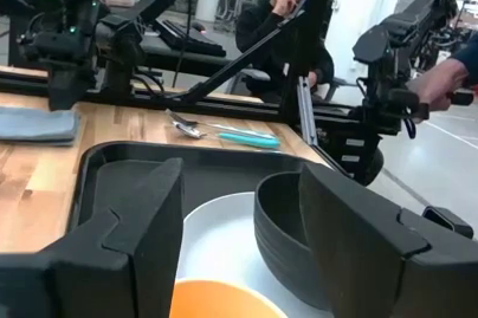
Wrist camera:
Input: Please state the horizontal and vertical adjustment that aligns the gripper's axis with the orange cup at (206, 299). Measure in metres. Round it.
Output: left: 0.01 metres, down: 0.13 metres
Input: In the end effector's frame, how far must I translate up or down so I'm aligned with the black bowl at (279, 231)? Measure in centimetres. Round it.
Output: down: 13 centimetres
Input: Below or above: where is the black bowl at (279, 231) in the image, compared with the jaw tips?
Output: below
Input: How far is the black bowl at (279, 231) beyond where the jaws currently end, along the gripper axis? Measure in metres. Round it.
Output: 0.14 metres
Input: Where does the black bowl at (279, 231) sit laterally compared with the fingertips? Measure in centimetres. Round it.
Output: right: 4 centimetres
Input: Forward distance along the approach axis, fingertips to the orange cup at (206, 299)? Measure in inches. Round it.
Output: 3 inches
